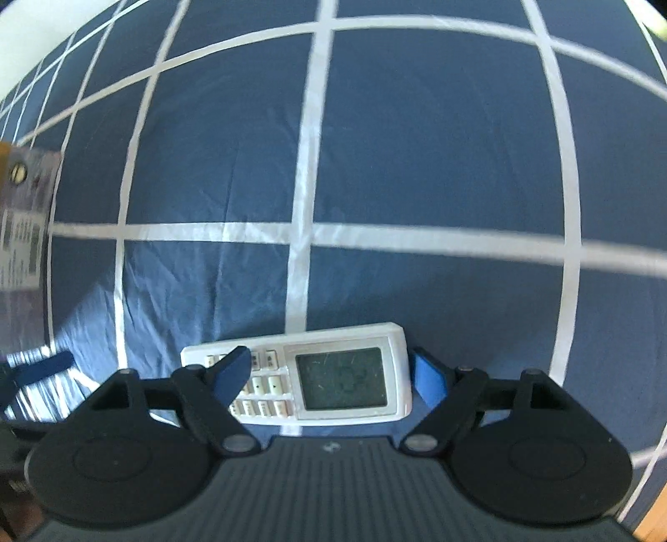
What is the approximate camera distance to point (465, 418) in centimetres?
6.5

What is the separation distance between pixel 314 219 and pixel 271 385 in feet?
0.299

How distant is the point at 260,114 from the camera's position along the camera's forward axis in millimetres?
175

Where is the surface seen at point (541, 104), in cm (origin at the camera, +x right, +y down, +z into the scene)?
(13.0, -10.7, 13.4)

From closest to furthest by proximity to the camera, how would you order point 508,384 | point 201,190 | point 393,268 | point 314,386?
point 508,384
point 314,386
point 393,268
point 201,190

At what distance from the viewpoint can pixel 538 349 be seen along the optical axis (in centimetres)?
14.3

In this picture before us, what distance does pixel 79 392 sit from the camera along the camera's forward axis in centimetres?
24.0

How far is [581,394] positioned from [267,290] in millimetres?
207

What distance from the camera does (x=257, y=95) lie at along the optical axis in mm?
175

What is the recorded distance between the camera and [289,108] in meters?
0.170

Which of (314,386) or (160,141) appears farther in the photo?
(160,141)

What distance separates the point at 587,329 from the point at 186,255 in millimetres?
258

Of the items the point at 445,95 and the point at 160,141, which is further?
the point at 160,141

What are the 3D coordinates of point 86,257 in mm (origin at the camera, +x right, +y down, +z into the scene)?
(-224, -20, 222)

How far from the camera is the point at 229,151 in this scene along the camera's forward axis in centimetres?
18.1

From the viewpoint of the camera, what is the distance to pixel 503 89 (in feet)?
0.457

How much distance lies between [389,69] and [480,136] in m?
0.069

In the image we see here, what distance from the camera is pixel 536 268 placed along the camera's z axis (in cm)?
14.2

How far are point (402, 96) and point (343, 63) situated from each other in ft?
0.150

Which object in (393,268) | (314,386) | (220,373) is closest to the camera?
(220,373)

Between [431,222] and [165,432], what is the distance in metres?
0.148

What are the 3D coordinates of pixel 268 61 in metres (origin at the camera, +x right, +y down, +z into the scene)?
(-0.042, -0.150, 0.173)

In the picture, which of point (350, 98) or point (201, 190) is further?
point (201, 190)
